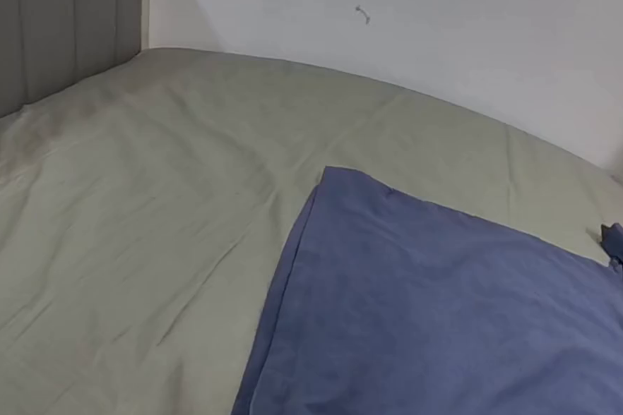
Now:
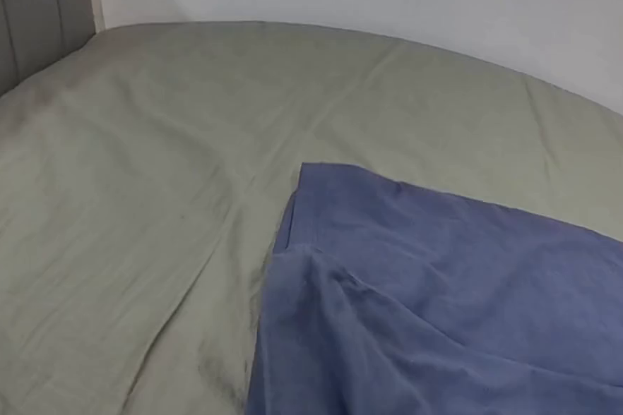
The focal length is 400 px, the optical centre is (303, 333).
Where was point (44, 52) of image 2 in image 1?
[100, 58]
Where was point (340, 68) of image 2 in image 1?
[351, 107]
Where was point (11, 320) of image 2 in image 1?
[108, 238]
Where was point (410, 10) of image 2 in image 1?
[414, 62]
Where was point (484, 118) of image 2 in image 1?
[463, 155]
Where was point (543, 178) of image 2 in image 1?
[504, 200]
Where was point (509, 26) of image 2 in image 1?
[498, 82]
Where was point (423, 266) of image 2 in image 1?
[403, 239]
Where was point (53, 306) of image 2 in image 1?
[143, 233]
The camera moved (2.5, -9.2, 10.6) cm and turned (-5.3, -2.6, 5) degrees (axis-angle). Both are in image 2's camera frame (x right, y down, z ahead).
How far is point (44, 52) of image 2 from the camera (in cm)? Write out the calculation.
Match in image 1: (100, 58)
Lens distortion: too large to triangulate
Estimated depth ≈ 56.3 cm
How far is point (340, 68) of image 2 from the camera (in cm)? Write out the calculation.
Match in image 1: (351, 107)
Lens distortion: too large to triangulate
Estimated depth ≈ 52.0 cm
